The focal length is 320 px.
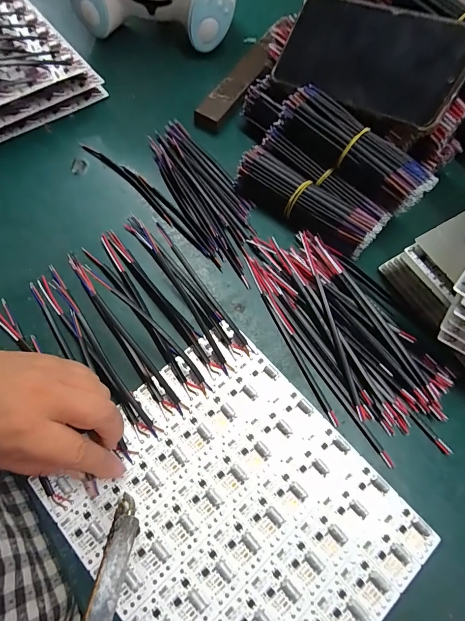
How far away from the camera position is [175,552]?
0.212 metres

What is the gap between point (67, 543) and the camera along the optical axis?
0.680ft

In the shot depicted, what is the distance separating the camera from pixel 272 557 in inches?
8.57

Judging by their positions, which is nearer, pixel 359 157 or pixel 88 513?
pixel 88 513

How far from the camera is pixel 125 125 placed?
39.2 centimetres

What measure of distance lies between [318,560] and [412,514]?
8.2 centimetres

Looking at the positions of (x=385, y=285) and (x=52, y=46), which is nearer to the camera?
(x=385, y=285)

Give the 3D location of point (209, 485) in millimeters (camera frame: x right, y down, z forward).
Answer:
(-18, 135, 233)

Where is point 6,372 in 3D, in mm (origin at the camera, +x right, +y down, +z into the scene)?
(-142, 40, 192)

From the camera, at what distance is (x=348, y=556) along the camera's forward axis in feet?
0.731

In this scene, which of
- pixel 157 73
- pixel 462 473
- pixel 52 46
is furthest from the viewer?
pixel 157 73

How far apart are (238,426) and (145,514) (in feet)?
0.313

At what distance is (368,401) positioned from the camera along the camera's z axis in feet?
0.889

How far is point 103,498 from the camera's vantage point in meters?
0.222

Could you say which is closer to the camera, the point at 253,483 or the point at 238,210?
the point at 253,483

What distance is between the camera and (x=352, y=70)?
32.2cm

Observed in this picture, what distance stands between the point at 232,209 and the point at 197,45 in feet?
0.771

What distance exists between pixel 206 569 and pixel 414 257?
304 millimetres

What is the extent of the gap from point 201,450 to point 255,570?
0.091 meters

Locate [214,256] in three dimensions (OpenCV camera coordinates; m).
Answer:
(-0.019, -0.049, 0.320)

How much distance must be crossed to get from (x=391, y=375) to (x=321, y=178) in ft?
0.636

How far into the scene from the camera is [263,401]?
0.870 ft

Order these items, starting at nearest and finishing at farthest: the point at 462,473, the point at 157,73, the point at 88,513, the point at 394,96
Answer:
the point at 88,513 → the point at 462,473 → the point at 394,96 → the point at 157,73
